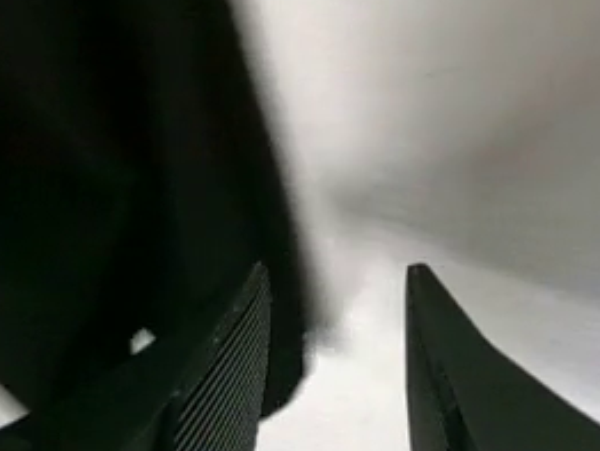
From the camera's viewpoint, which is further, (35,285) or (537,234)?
(35,285)

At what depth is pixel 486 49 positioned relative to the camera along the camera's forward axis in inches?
4.66

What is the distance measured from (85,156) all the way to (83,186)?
1.1 cm

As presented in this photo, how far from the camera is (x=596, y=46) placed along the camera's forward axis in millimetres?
109

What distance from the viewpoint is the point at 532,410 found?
0.283ft

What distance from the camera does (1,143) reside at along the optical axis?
7.49 inches

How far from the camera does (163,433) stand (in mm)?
84

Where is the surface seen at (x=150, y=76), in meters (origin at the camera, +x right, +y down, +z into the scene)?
(-0.025, -0.025, 0.154)

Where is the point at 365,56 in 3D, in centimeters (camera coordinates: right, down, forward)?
(1.0, -2.5, 13.0)

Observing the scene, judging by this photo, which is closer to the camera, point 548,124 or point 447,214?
point 548,124

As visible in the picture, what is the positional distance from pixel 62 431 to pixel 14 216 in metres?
0.14

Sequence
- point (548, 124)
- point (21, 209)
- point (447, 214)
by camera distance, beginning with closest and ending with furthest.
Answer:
point (548, 124)
point (447, 214)
point (21, 209)

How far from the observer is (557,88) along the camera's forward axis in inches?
4.60

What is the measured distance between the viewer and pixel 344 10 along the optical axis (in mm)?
126

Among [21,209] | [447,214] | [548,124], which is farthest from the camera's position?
[21,209]

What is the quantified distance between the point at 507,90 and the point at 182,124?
61mm

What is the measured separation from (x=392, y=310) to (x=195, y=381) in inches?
3.47

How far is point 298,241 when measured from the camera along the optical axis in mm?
177

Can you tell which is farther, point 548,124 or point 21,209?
point 21,209

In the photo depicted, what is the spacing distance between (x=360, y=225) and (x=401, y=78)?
39 mm

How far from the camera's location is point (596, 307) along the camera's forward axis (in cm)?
14.7

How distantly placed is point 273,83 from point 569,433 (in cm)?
8.3

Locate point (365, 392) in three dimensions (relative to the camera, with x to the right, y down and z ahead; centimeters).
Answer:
(1.6, 3.9, 21.2)
